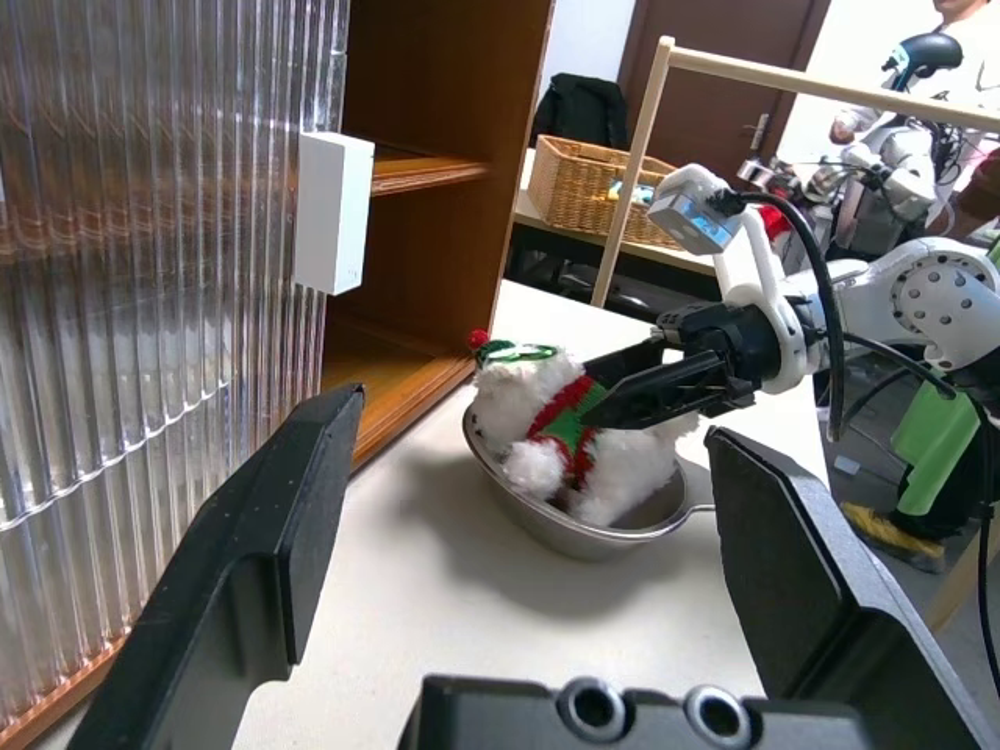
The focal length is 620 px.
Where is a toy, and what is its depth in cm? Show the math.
Position in the image: (533, 389)
Opposite edges: (477, 389), (665, 483)
Apparent span = √((665 − 477)² + (483 − 389)²) = 210 px
Actual span ≈ 11.8 cm
Depth = focal length × actual span / apparent span = 620 × 11.8 / 210 = 34.8 cm
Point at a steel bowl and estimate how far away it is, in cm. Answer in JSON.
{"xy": [588, 542], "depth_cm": 31.4}
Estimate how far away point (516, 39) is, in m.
0.365
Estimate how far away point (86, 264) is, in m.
0.148
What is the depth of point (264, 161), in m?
0.192
